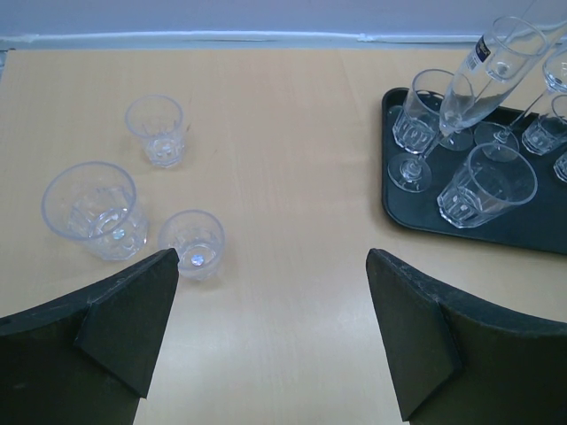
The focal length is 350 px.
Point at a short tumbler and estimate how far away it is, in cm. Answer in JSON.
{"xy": [91, 208], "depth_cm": 40.4}
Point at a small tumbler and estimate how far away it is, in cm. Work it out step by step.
Position in the image: (154, 117)
Endpoints: (141, 141), (182, 114)
Size in the image = sqrt((182 - 141)^2 + (141 - 114)^2) = 49 px
Physical size ≈ 6.0 cm
Distance from the camera = focal length * physical size / size in the image = 350 * 6.0 / 49 = 42.9 cm
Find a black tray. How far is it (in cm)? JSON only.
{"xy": [534, 226], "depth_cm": 47.5}
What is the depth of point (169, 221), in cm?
41.4
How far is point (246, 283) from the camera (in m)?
0.395
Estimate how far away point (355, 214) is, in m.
0.450
